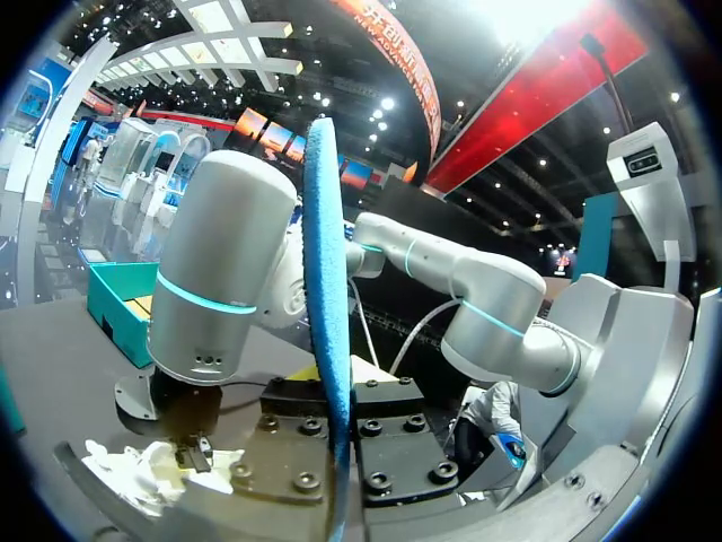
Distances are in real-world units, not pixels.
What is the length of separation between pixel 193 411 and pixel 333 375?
0.20m

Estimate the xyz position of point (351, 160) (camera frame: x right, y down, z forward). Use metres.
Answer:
(-0.046, -3.162, 6.417)

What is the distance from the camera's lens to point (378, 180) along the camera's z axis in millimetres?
6502

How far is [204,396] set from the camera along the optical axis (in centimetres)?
17.3

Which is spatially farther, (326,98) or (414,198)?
(326,98)

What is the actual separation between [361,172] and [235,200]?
6.91 meters

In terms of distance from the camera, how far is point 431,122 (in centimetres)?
410.5

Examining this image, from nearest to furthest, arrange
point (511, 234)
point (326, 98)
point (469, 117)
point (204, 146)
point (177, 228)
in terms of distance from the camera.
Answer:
point (177, 228) → point (469, 117) → point (204, 146) → point (326, 98) → point (511, 234)

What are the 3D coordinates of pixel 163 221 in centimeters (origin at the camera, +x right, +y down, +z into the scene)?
(-403.9, -102.8, 381.9)

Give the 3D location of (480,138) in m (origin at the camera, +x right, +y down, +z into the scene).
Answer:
(2.468, -2.562, 3.647)

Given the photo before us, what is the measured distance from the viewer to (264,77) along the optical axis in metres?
3.74

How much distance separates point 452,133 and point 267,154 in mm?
4866

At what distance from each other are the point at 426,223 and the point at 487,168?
4.28 meters

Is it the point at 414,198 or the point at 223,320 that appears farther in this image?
the point at 414,198

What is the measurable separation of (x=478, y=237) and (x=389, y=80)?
3846 millimetres

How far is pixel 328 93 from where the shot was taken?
4.61 m

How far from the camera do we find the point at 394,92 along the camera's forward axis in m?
3.98

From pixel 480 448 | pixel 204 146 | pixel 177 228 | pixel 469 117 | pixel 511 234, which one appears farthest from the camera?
pixel 511 234

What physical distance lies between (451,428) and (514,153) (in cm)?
541.2

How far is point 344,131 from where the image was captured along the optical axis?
599.2 centimetres

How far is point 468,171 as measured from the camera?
474.1 cm

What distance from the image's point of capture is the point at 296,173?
6.02m

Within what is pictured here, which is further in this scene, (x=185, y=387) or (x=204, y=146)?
(x=204, y=146)
